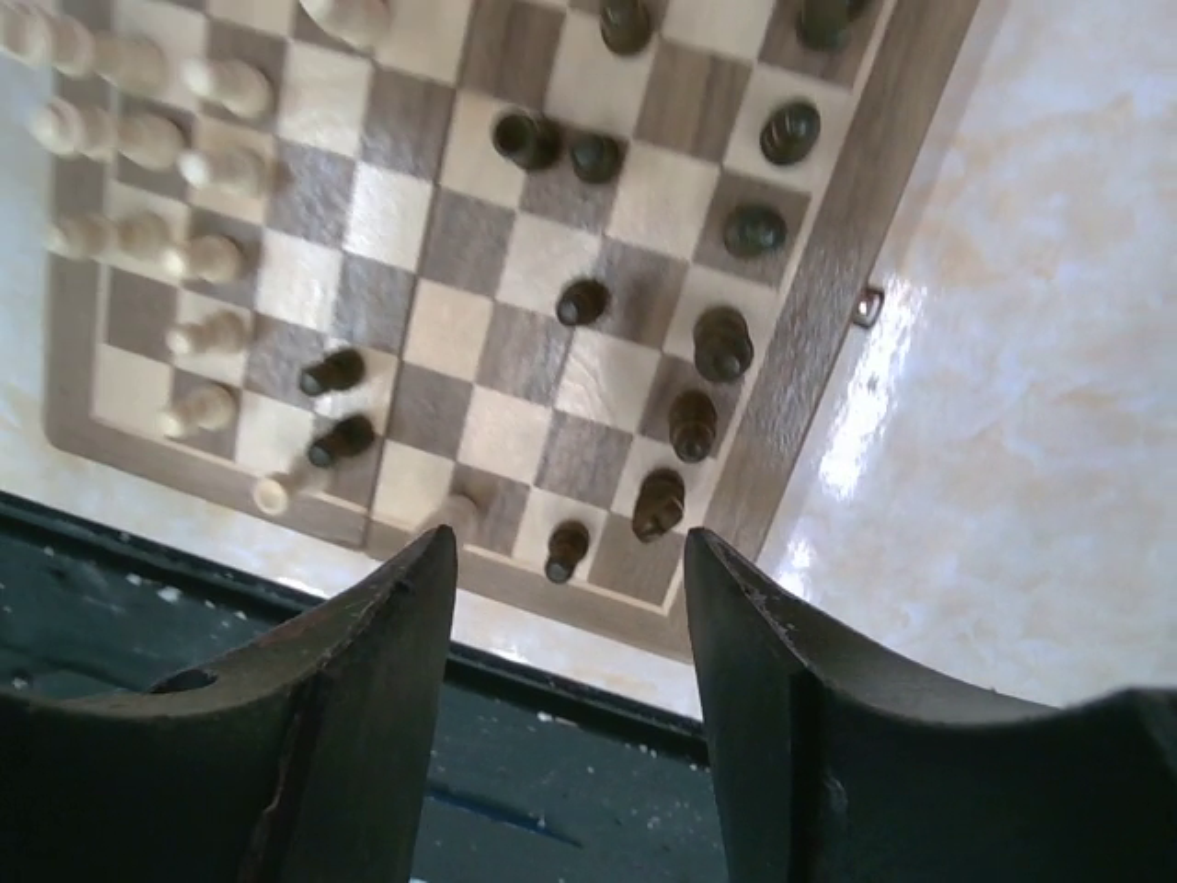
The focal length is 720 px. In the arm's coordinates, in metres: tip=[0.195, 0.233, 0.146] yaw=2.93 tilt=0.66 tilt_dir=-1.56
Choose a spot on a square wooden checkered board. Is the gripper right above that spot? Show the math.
Square wooden checkered board: pixel (398, 243)
Where the gripper would land: (625, 434)
Gap right in the picture ~ -0.079 m
Gap up in the picture ~ 0.065 m
Picture right, in the arm's axes = (cos(yaw), sin(yaw)) = (cos(2.93), sin(2.93)) = (-0.978, 0.210)
Picture up, in the arm's axes = (-sin(yaw), cos(yaw)) = (-0.210, -0.978)
Move = gap right * picture right + gap up * picture up = -0.079 * (-0.978, 0.210) + 0.065 * (-0.210, -0.978) = (0.064, -0.080) m
Goal = tip + move = (0.195, 0.233) + (0.064, -0.080) = (0.259, 0.153) m
Distance to move = sqrt(0.064**2 + (-0.080)**2) = 0.102 m
Lined up (within 0.02 m)? 0.102 >= 0.02, so no
